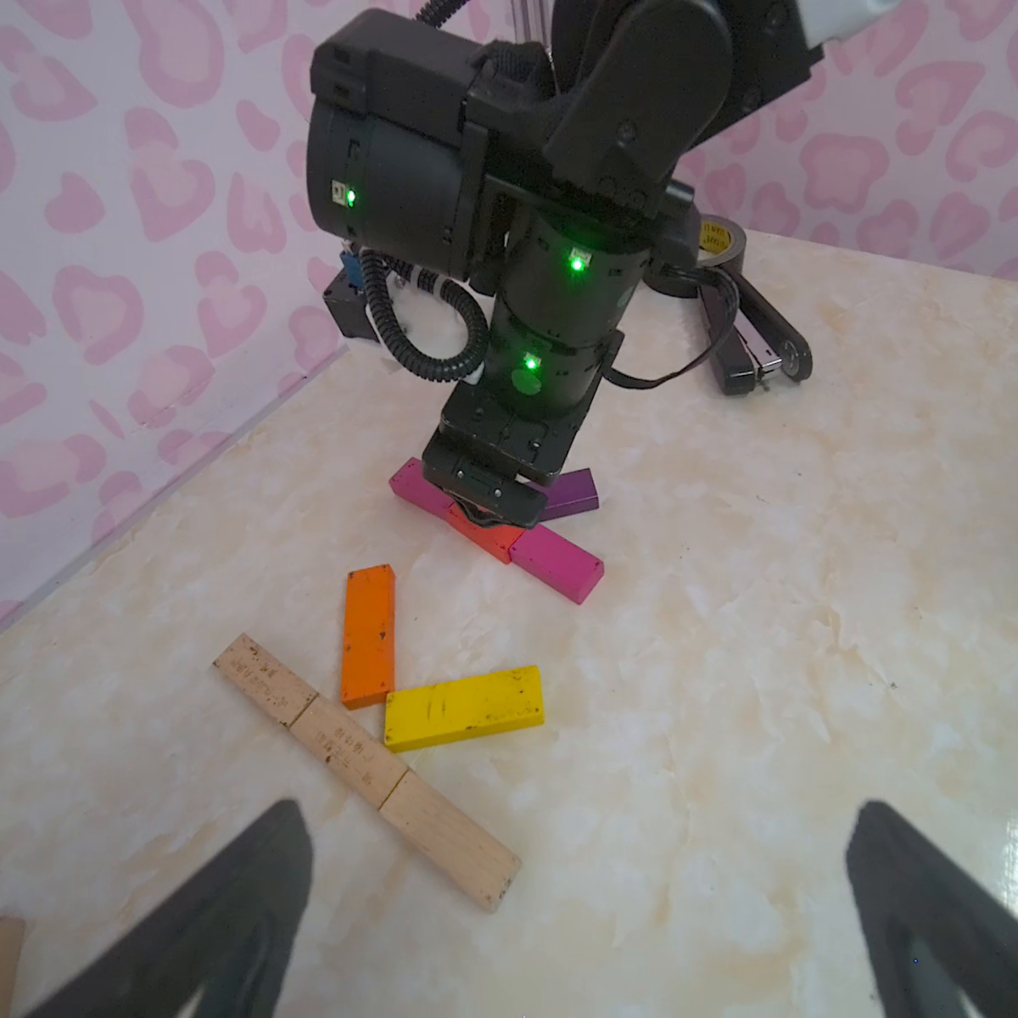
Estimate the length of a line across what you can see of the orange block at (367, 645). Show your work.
Physical size: about 8.8 cm
Opposite edges: (367, 706), (368, 568)
Apparent size = sqrt((368 - 367)^2 + (706 - 568)^2) = 138 px
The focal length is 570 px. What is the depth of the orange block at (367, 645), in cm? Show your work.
Depth = focal length * physical size / apparent size = 570 * 8.8 / 138 = 36.3 cm
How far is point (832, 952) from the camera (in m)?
0.26
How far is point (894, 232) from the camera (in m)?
0.62
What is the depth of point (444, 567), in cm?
40.7
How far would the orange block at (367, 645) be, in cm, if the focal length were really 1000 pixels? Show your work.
Depth = focal length * physical size / apparent size = 1000 * 8.8 / 138 = 63.8 cm
